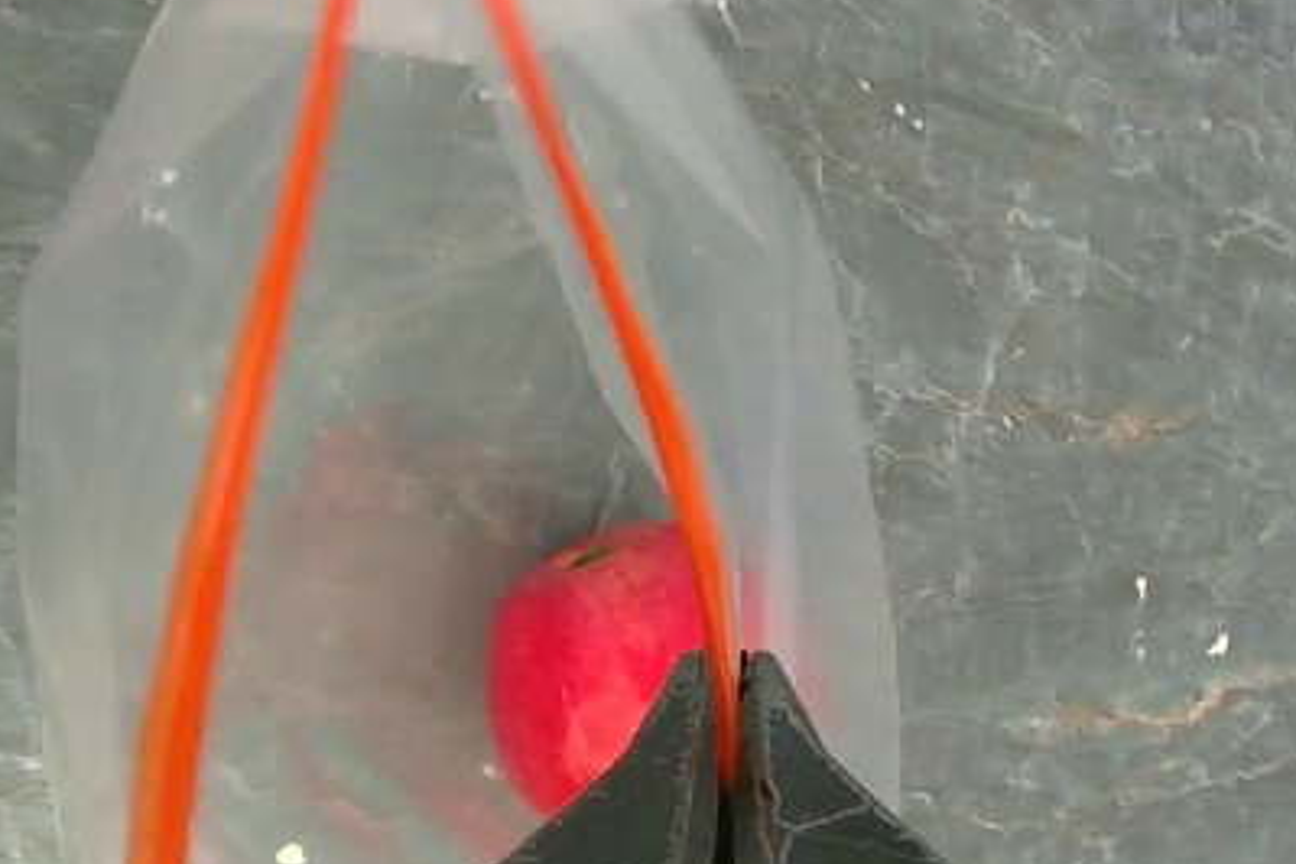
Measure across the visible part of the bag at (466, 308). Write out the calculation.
Physical span ~ 20.7 cm
Edge pixels: (24, 367), (825, 261)
Span in pixels = sqrt((825 - 24)**2 + (367 - 261)**2) = 808 px
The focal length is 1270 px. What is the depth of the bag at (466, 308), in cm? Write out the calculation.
Distance from the camera = focal length * physical span / span in pixels = 1270 * 20.7 / 808 = 32.5 cm
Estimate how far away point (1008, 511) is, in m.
0.410
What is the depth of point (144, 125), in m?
0.286
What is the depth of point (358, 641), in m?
0.325
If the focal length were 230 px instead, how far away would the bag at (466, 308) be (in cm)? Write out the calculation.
Distance from the camera = focal length * physical span / span in pixels = 230 * 20.7 / 808 = 5.9 cm
